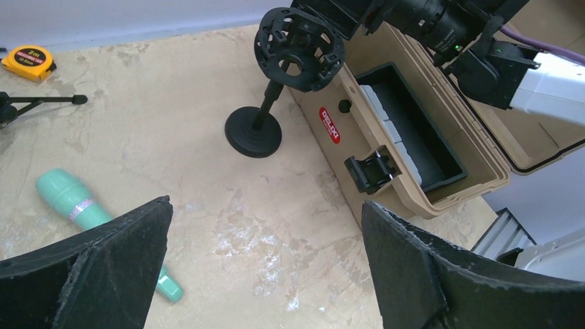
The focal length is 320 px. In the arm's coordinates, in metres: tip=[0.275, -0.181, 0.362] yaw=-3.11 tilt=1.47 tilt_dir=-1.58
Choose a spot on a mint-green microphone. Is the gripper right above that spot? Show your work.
Mint-green microphone: pixel (62, 190)
Spot straight below the gripper: (186, 317)
Offset right in the image ≈ -0.180 m
Offset up in the image ≈ 0.129 m
Image right, in the arm's axes = (cos(yaw), sin(yaw)) = (cos(-3.11), sin(-3.11)) = (-1.000, -0.032)
Image up, in the arm's axes = (-sin(yaw), cos(yaw)) = (0.032, -1.000)
Move = offset right × image right + offset up × image up = -0.180 × (-1.000, -0.032) + 0.129 × (0.032, -1.000) = (0.184, -0.123) m
Target = tip + move = (0.275, -0.181) + (0.184, -0.123) = (0.459, -0.304) m
Distance to move = √(0.184² + (-0.123)²) = 0.221 m
Lined up (within 0.02 m)? 0.221 ≥ 0.02, so no
